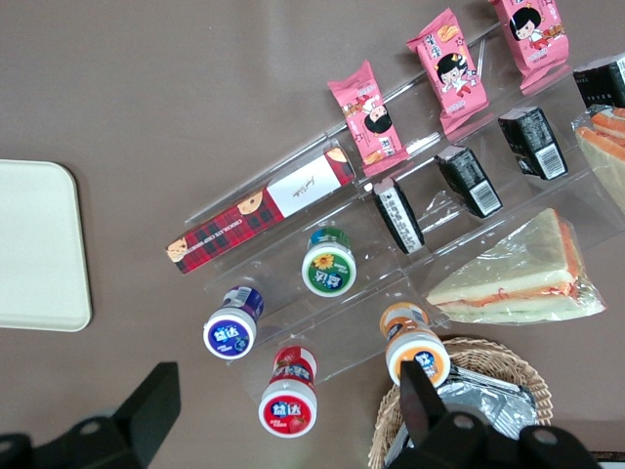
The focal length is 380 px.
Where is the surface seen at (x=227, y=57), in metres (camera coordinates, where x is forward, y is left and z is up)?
(0.488, 0.117, 0.232)

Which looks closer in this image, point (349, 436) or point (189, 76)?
point (189, 76)

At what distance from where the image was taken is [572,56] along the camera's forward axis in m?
0.471

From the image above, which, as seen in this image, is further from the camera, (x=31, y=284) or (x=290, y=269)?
(x=31, y=284)

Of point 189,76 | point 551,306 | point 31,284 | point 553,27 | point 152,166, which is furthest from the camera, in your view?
point 31,284

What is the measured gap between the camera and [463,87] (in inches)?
16.68

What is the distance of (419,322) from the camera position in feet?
1.199

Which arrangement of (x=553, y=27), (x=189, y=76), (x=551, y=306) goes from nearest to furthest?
(x=551, y=306)
(x=553, y=27)
(x=189, y=76)

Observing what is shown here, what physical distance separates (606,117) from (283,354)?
0.393m

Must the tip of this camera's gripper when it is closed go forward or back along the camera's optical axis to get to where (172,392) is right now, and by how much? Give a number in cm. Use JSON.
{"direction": "back", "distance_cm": 2.3}

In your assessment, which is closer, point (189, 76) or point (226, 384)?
point (189, 76)

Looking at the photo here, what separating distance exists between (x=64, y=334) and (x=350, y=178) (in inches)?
21.06

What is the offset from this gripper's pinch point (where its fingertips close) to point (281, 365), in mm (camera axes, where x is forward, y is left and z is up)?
(241, 27, -84)

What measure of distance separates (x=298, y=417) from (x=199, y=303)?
288 millimetres

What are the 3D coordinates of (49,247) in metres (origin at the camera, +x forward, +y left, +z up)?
(0.566, 0.406, -0.019)

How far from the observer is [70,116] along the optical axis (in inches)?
20.32

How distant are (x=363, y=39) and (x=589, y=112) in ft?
0.881

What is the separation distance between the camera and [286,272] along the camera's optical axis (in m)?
0.523

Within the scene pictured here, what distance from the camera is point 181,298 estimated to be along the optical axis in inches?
22.80

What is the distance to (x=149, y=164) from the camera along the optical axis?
1.734 ft

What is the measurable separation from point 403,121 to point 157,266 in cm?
41.3

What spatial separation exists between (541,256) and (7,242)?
0.706 meters

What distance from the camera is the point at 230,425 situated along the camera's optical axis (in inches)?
25.08

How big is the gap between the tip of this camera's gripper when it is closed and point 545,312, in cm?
25.4

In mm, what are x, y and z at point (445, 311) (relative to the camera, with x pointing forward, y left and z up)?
(394, -136, -80)

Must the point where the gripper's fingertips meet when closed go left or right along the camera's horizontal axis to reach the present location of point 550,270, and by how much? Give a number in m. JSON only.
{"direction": "right", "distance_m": 0.193}

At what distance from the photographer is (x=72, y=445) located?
9.0cm
